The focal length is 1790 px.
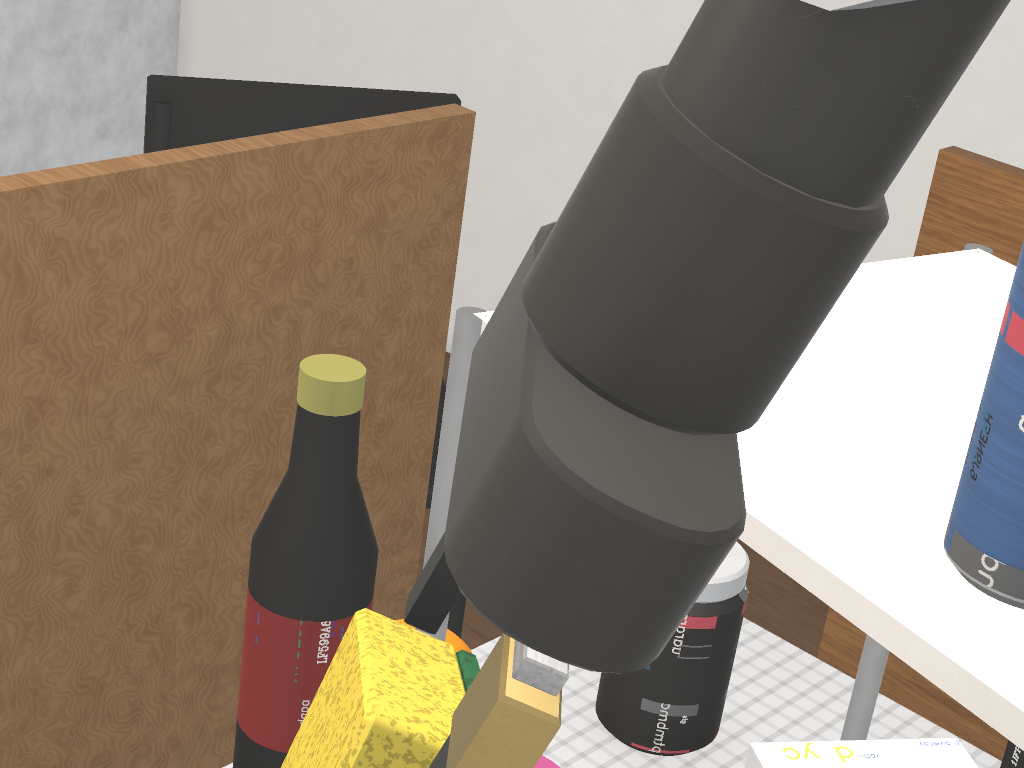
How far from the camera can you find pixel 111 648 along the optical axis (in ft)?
3.675

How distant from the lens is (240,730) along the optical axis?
0.873 m

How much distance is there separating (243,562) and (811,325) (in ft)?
2.826

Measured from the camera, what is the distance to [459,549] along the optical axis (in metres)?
0.355

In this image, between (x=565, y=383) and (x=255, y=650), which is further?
(x=255, y=650)

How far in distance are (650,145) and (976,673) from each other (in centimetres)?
20.9

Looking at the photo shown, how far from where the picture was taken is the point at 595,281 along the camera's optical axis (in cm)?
35.8

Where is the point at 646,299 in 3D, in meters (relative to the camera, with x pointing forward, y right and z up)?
(0.352, 0.026, 0.017)

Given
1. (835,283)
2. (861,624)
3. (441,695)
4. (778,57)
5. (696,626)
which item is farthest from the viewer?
(696,626)

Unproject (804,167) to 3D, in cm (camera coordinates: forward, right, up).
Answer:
(34.0, 5.6, 4.1)

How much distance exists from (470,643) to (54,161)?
1539mm

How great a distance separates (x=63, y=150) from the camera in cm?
370.9

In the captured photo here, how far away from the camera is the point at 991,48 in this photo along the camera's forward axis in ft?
9.823

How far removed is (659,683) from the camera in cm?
94.0

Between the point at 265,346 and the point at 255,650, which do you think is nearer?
the point at 255,650

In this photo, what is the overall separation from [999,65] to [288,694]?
2.436m

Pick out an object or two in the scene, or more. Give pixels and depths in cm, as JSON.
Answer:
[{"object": "bottle", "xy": [305, 564], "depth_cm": 81.8}]

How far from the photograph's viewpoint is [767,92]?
336 millimetres
